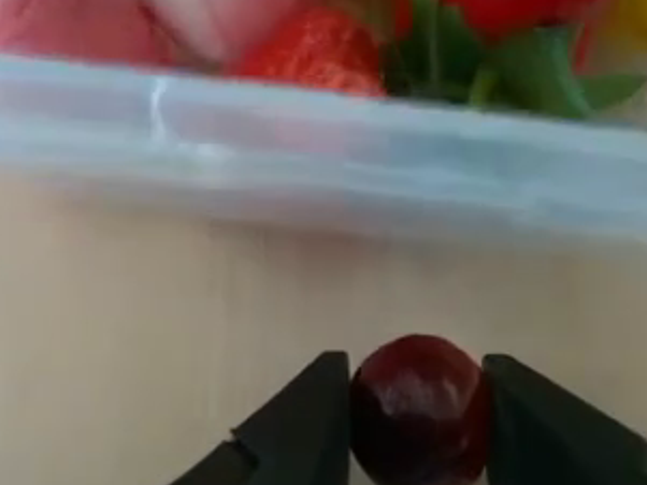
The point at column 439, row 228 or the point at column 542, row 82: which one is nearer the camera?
The point at column 542, row 82, it seems.
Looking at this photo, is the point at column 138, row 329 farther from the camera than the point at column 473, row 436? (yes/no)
Yes
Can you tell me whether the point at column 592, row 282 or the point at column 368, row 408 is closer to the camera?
The point at column 368, row 408 is closer.
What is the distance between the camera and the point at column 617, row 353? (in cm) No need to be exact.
Close to 12cm.
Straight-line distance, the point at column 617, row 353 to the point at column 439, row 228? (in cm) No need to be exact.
Around 4cm, point to point.
